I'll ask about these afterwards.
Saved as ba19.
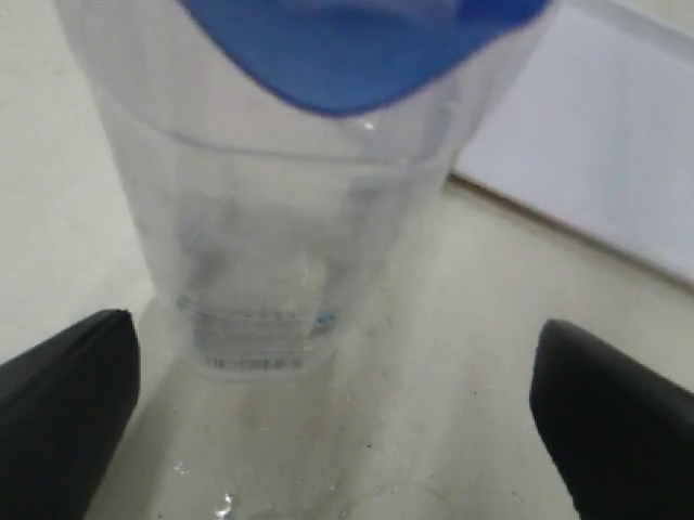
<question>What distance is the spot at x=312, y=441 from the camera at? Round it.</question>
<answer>Roughly 18 centimetres</answer>
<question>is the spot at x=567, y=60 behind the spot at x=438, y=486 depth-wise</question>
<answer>Yes</answer>
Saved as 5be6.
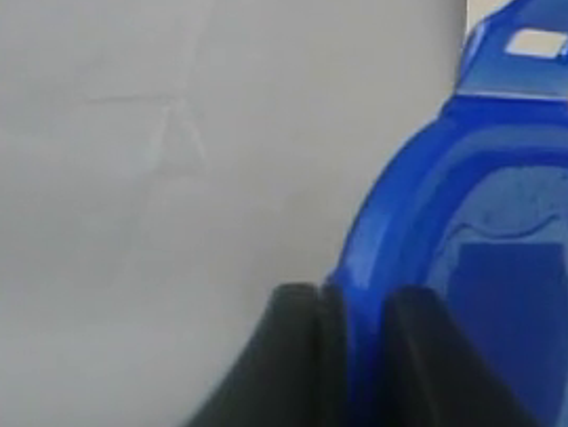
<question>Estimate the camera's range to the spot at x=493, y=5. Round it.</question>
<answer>Roughly 62 centimetres</answer>
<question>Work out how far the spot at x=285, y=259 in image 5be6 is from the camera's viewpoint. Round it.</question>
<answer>Roughly 62 centimetres</answer>
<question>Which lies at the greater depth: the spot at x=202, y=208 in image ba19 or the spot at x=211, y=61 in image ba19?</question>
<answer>The spot at x=211, y=61 in image ba19</answer>
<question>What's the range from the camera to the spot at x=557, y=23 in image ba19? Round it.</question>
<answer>Roughly 33 centimetres</answer>
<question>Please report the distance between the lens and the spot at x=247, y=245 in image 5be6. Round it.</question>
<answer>Roughly 61 centimetres</answer>
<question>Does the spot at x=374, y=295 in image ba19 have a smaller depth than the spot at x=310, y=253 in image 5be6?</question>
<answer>Yes</answer>
